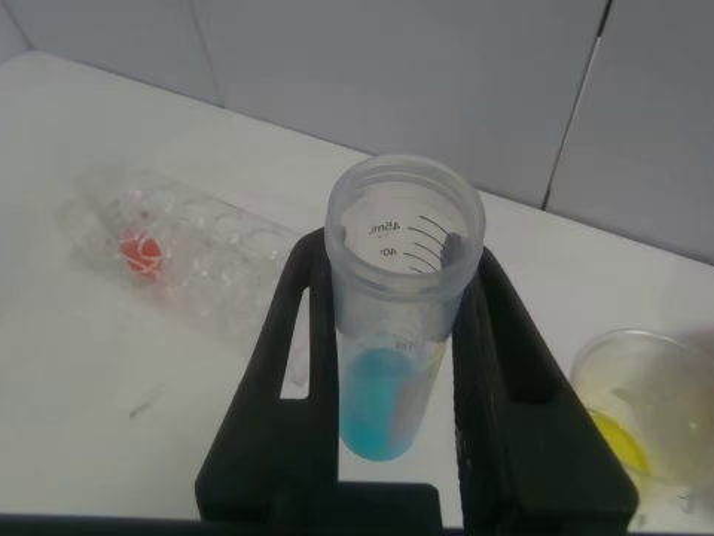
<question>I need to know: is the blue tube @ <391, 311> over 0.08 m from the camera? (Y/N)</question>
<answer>Y</answer>
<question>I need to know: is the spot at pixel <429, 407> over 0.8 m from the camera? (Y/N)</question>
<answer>N</answer>
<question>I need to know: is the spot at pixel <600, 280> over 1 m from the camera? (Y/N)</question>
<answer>N</answer>
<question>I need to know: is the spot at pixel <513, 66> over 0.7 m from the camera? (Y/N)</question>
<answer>N</answer>
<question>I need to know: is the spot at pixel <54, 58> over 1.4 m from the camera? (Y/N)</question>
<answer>N</answer>
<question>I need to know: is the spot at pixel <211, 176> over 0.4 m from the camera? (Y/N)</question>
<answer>Y</answer>
